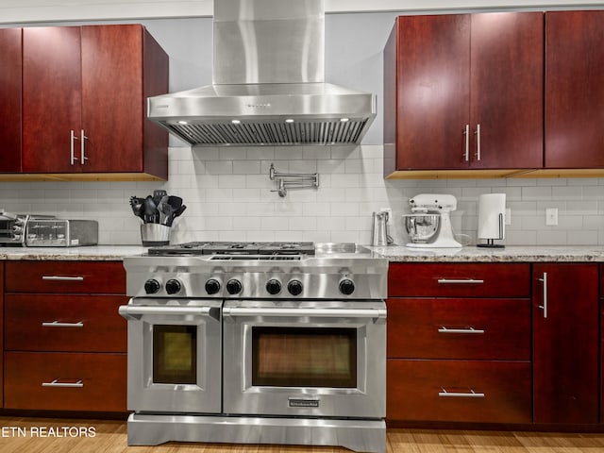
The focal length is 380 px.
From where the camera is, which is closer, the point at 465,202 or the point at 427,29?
the point at 427,29

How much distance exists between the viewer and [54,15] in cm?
269

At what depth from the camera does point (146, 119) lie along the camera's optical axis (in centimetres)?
229

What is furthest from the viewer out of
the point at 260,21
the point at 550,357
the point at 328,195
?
the point at 328,195

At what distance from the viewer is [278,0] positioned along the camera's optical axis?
219cm

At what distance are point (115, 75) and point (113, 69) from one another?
4cm

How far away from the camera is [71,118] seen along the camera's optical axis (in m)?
2.29

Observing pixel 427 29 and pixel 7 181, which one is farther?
pixel 7 181

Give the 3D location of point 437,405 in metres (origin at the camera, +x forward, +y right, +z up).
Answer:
(1.87, 0.67, -0.89)

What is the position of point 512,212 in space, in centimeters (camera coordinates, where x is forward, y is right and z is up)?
(252, 141, 9)

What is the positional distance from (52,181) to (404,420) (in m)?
2.76

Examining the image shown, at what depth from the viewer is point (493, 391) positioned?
1.85 metres

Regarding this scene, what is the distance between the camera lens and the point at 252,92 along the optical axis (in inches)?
82.0

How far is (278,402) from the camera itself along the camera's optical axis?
1.81 m

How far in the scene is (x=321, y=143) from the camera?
8.41 ft

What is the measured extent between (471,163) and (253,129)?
1295mm

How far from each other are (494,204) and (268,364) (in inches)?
64.4

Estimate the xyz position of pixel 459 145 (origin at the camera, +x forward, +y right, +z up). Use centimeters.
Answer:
(215, 90, 46)

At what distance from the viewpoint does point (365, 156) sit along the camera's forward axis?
257cm

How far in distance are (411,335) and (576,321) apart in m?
0.80

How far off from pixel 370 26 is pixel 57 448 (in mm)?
3043

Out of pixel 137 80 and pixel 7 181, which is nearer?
pixel 137 80

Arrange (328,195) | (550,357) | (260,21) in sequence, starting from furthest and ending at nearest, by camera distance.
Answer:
(328,195) → (260,21) → (550,357)
